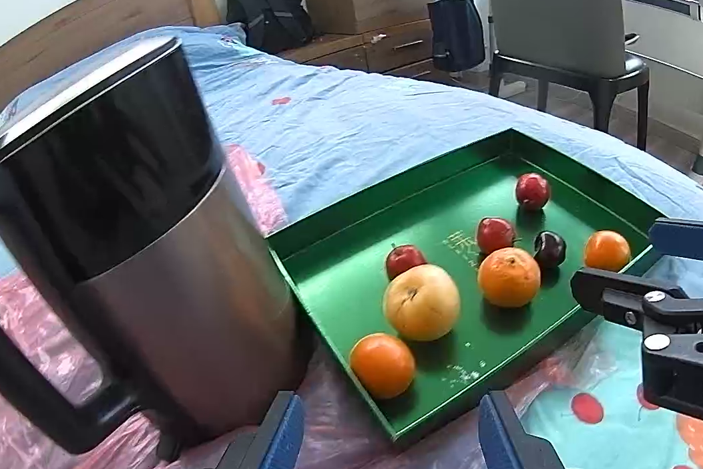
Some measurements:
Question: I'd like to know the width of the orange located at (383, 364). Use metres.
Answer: 0.037m

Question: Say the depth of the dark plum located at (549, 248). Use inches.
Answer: 11.8in

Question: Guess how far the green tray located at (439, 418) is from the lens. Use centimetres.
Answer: 22.6cm

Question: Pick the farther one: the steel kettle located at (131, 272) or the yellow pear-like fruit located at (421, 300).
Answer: The yellow pear-like fruit

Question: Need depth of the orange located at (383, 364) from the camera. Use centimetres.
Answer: 24.3cm

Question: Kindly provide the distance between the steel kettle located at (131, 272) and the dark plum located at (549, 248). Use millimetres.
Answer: 281mm

